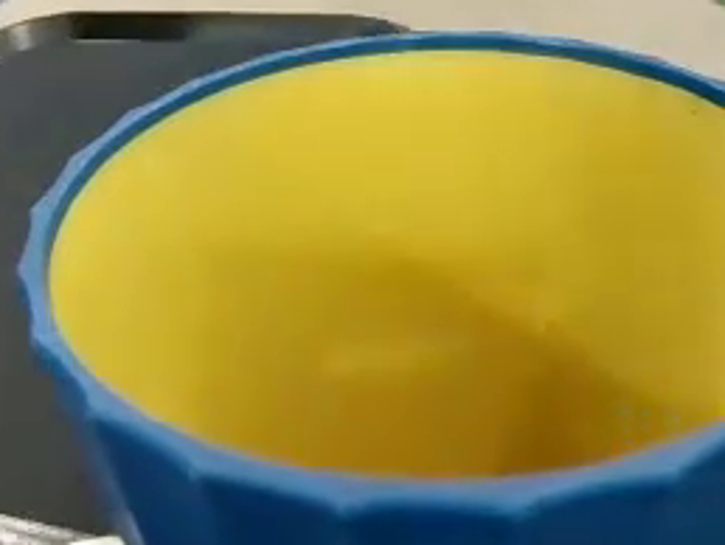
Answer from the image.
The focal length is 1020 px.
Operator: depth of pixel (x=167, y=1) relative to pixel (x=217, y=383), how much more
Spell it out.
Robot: forty-seven centimetres
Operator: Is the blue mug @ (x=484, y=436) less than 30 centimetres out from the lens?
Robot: yes
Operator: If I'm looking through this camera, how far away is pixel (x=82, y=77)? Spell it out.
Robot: fifty-two centimetres
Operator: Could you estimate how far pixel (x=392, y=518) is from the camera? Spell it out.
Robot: seven centimetres
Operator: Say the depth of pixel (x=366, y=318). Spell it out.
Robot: fourteen centimetres
